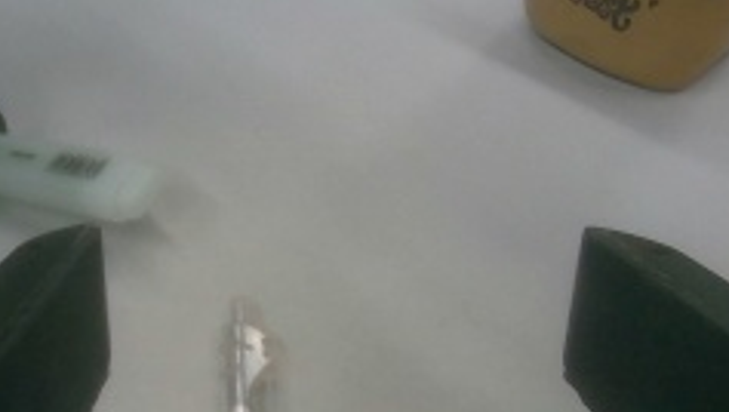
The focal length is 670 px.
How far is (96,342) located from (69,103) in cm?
23.4

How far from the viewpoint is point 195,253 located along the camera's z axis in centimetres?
23.4

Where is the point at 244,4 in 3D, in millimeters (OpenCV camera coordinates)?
(-60, -100, 329)

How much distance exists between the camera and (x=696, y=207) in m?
0.24

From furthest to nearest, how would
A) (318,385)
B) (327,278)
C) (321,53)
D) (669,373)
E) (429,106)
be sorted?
(321,53) > (429,106) > (327,278) > (318,385) > (669,373)

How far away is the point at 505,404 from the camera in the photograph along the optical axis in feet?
0.64

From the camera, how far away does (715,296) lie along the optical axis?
83 millimetres

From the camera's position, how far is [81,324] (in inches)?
3.24

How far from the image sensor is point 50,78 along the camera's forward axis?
0.991 feet

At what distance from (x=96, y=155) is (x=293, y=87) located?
3.69 inches

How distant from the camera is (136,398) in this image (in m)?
0.20

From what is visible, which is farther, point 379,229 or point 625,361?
point 379,229

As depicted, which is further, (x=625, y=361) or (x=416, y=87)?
(x=416, y=87)

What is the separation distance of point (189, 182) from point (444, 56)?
0.12 meters

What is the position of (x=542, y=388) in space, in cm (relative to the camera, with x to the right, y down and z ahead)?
(5.0, 5.2, 19.7)

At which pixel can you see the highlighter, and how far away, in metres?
[47,173], 0.223 metres

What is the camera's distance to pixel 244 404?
196mm
